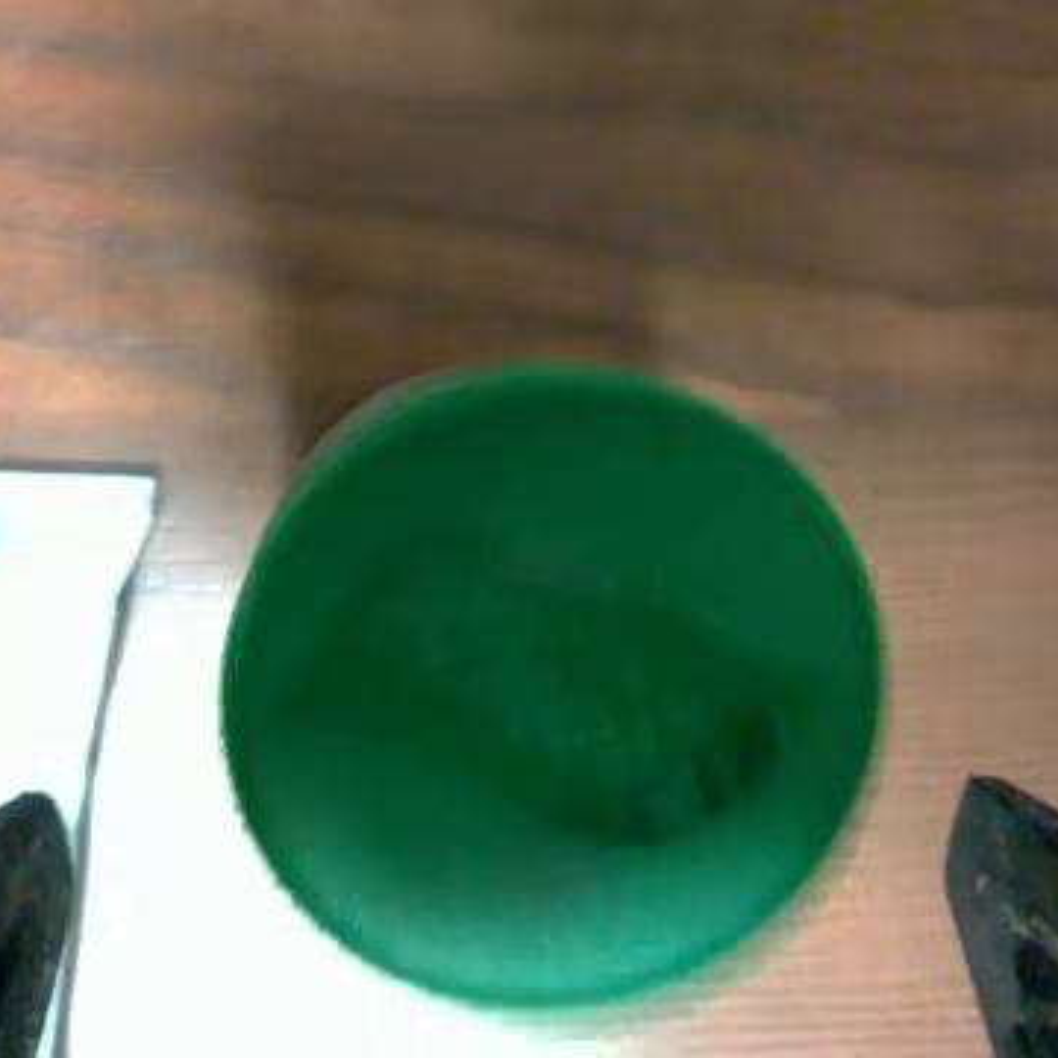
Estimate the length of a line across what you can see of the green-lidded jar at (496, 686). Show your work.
Physical size: about 6.5 cm
Edges: (224, 686), (880, 686)
Size in pixels = 880 - 224 = 656 px
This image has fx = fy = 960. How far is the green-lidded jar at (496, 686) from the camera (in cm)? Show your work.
Depth = focal length * physical size / size in pixels = 960 * 6.5 / 656 = 9.5 cm
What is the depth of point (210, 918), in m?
0.180
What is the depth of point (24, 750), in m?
0.171
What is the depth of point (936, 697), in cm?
19.2
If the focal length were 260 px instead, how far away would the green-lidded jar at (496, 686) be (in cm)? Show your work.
Depth = focal length * physical size / size in pixels = 260 * 6.5 / 656 = 2.6 cm
